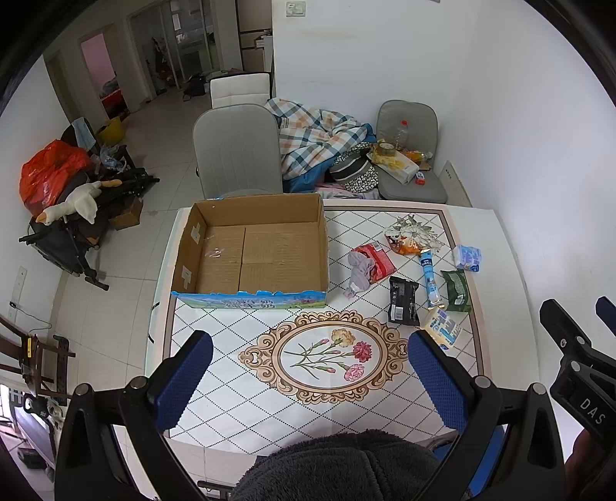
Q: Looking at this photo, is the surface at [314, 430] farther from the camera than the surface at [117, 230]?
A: no
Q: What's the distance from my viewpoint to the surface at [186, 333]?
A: 0.499 m
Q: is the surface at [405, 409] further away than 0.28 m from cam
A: yes
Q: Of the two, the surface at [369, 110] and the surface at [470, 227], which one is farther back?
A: the surface at [369, 110]
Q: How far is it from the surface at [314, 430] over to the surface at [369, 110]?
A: 1.415 m
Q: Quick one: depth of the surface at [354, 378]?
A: 0.463 m
